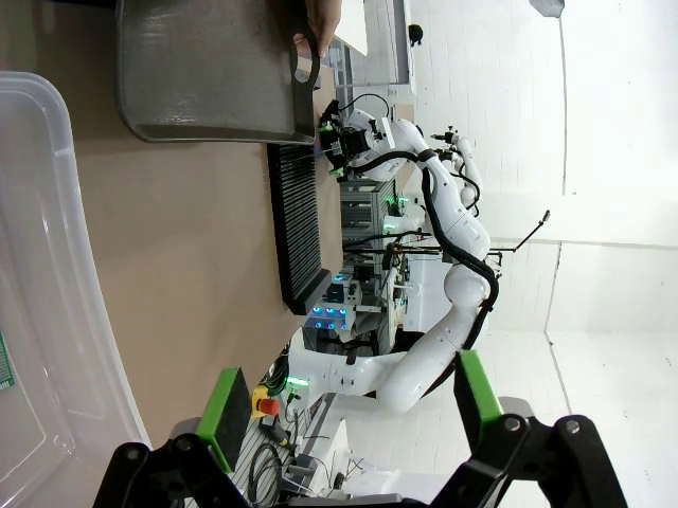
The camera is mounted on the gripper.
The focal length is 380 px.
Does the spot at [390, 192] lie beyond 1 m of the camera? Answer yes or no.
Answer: Yes
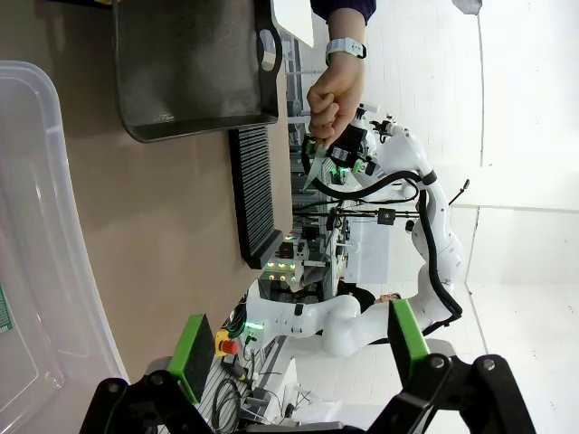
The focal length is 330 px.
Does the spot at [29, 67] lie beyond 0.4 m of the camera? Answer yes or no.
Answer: No
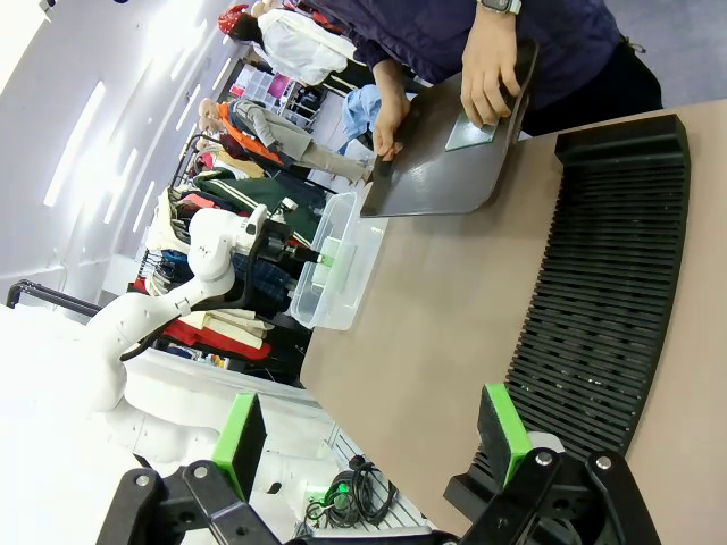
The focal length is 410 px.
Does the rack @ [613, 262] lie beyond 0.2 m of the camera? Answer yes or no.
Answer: Yes
